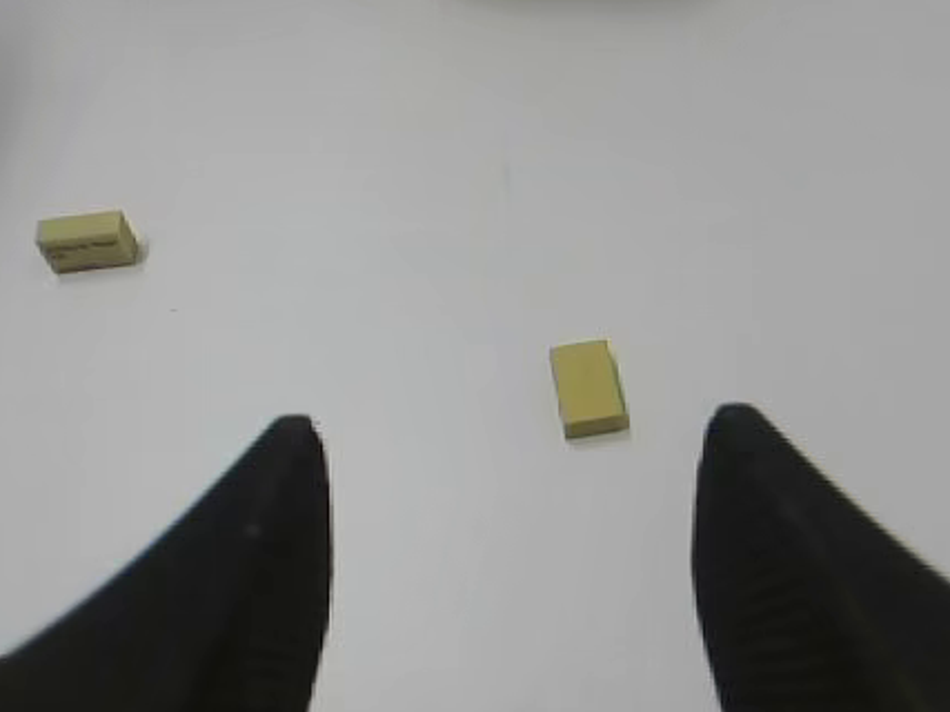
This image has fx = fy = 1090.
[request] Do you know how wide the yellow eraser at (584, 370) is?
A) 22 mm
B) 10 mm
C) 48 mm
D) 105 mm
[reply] A)
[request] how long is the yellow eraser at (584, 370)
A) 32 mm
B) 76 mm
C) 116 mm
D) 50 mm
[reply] A)
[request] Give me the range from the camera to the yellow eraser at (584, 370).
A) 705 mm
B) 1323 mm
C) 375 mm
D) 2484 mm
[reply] C)
